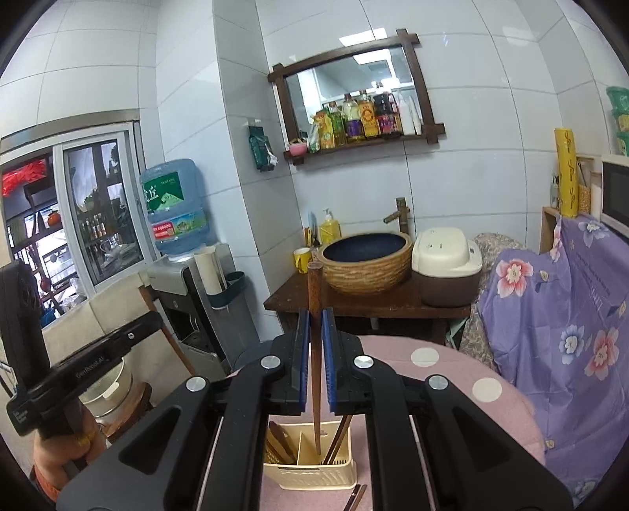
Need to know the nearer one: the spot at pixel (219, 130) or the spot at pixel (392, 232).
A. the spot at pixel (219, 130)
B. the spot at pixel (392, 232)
A
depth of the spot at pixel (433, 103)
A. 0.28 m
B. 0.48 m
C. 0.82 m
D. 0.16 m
C
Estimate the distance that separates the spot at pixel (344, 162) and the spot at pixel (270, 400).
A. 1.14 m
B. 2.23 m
A
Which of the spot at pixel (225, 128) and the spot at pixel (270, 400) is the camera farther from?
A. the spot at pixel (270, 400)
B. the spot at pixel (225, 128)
B
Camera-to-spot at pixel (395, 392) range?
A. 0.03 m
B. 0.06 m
B
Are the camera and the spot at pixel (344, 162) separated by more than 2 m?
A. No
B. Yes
A
